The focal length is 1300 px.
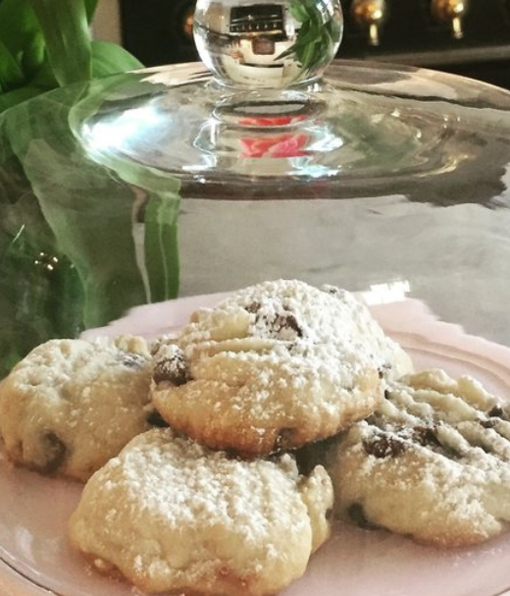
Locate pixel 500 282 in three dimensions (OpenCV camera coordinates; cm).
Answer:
(11, -1, 59)

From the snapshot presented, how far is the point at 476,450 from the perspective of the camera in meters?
0.49

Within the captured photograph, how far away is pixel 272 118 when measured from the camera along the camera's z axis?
0.56 m

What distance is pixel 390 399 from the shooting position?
51cm

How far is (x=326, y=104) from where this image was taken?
0.58 metres

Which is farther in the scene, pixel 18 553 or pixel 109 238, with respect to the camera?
pixel 109 238

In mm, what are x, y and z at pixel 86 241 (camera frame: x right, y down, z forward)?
(-81, -27, 624)

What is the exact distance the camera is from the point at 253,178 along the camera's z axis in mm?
528

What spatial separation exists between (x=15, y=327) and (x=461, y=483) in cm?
26

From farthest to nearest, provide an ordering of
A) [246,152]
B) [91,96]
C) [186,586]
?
1. [91,96]
2. [246,152]
3. [186,586]

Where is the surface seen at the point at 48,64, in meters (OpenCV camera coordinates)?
(-0.11, -0.13, 0.72)

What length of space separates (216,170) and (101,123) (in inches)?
3.6

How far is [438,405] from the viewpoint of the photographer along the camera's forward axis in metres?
0.51

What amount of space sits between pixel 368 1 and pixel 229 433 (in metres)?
1.54

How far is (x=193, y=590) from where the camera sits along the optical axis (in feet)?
1.42

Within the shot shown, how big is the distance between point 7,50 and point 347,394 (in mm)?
347

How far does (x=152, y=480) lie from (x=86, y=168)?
0.19 meters

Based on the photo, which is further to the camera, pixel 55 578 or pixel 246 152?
pixel 246 152

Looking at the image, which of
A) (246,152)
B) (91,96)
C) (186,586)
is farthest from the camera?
(91,96)

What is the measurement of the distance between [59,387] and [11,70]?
0.26 meters

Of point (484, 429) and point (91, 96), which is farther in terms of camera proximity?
point (91, 96)

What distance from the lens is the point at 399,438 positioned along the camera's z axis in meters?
0.48

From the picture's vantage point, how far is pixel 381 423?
1.62 ft
